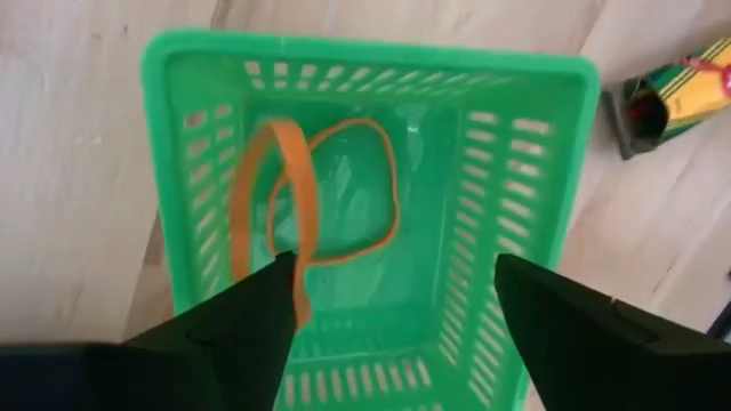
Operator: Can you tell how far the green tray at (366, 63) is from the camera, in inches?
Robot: I'd estimate 3.4 inches.
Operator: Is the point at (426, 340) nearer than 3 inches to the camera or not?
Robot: no
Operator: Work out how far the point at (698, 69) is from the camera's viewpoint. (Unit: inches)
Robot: Somewhere near 5.9 inches.
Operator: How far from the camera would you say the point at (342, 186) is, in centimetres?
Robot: Around 14.9 centimetres.
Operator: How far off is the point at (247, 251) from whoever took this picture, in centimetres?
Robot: Looks like 13.1 centimetres.
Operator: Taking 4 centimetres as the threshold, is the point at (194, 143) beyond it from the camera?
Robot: yes
